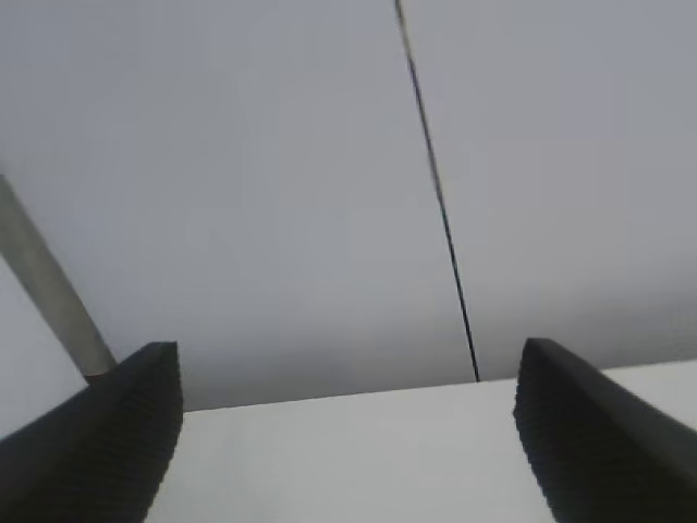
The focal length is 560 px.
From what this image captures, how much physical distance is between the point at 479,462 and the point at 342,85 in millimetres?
317

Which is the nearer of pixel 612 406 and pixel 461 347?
pixel 612 406

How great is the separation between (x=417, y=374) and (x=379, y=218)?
199 millimetres

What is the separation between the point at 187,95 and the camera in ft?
1.531

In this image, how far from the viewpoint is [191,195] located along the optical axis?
20.37 inches

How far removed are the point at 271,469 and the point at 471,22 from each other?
400mm

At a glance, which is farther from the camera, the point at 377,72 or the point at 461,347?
the point at 461,347

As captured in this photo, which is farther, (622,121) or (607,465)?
(622,121)

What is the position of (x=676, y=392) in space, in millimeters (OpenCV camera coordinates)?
(255, 117, 457)

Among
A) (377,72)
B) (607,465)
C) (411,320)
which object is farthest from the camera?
(411,320)

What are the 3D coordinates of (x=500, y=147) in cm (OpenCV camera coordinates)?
(11.9, -8.3, 47.4)

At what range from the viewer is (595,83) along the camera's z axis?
1.452ft

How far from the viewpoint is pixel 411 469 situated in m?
0.454

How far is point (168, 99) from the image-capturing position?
0.470m

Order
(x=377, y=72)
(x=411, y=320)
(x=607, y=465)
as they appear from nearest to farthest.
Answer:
(x=607, y=465)
(x=377, y=72)
(x=411, y=320)

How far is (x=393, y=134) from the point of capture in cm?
47.2

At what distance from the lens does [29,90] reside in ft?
1.556

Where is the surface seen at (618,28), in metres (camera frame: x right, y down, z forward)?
(0.192, -0.161, 0.422)

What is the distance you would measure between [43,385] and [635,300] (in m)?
0.591

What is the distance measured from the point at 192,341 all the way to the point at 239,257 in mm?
131

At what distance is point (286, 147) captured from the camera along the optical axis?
485 mm

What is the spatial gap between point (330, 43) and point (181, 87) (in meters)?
0.129

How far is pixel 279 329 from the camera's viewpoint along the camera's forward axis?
0.598 metres
